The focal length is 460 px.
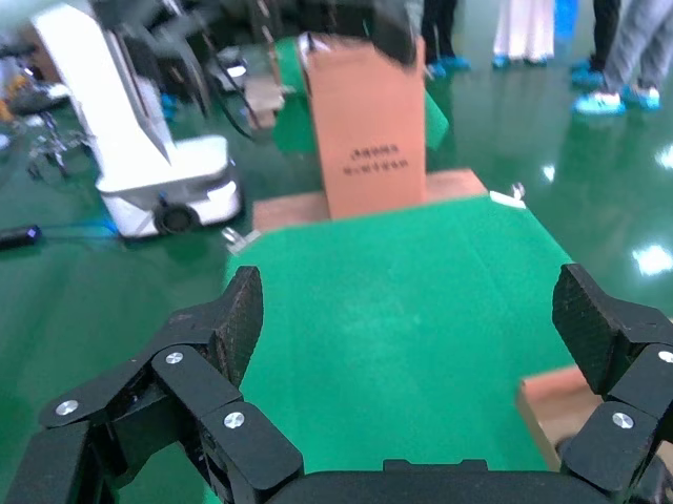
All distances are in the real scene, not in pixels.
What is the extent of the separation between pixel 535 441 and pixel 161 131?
6.345 feet

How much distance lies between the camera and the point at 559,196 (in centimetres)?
198.0

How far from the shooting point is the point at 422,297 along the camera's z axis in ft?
2.376

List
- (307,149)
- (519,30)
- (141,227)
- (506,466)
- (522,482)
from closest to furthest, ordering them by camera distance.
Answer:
(522,482) < (506,466) < (141,227) < (307,149) < (519,30)

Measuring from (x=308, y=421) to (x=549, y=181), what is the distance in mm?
1923

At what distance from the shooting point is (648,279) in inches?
59.35

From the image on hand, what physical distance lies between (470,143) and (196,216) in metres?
1.487

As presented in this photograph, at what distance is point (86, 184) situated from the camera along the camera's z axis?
269.8cm

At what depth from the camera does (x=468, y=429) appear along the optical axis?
531mm

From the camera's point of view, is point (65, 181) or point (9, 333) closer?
point (9, 333)

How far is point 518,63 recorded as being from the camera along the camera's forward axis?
3.430 m

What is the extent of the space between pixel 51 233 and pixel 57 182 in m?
0.592

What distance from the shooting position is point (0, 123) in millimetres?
3584

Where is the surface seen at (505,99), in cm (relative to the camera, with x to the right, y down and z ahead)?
(111.2, -100.9, 293.0)

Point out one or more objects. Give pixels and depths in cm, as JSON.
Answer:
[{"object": "tall cardboard carton", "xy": [369, 126], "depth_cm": 159.3}]

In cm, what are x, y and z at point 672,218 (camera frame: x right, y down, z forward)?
(137.6, -13.7, 174.5)

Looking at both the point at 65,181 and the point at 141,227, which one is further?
the point at 65,181

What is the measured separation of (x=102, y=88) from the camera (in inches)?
71.34
